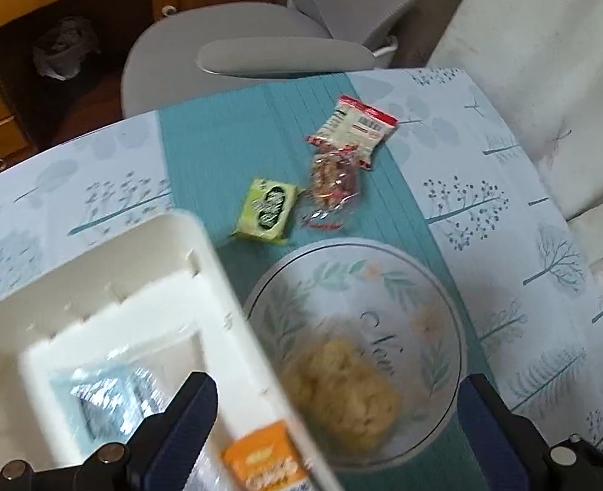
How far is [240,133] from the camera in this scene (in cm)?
37.3

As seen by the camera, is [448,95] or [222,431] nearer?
[222,431]

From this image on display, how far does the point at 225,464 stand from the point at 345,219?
23.5 cm

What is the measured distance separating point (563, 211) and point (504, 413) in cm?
45.0

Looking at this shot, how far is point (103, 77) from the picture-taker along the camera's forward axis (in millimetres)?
1244

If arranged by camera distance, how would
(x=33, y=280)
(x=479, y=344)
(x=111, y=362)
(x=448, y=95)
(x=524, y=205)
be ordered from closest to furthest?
(x=33, y=280) < (x=111, y=362) < (x=479, y=344) < (x=524, y=205) < (x=448, y=95)

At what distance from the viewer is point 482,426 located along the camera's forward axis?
0.083m

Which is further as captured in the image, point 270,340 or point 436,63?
point 436,63

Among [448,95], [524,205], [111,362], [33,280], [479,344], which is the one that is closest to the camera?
[33,280]

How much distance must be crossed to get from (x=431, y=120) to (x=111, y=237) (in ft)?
1.246

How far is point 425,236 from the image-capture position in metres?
0.356

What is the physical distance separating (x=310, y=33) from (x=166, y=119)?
54.5 centimetres

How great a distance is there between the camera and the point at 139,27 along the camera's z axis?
1.181m

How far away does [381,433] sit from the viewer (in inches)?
9.87

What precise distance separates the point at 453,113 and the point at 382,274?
0.260 meters

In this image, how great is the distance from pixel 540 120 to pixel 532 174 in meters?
0.087

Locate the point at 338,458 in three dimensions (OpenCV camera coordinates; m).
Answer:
(0.027, 0.169, 0.263)

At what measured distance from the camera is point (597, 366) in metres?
0.327

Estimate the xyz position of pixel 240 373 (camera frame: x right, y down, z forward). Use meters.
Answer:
(-0.049, 0.099, 0.277)

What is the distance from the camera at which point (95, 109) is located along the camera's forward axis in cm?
118.4

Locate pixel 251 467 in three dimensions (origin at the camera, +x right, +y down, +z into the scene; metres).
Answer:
(-0.038, 0.154, 0.227)

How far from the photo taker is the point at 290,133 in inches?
15.03

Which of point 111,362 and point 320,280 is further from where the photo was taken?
point 320,280
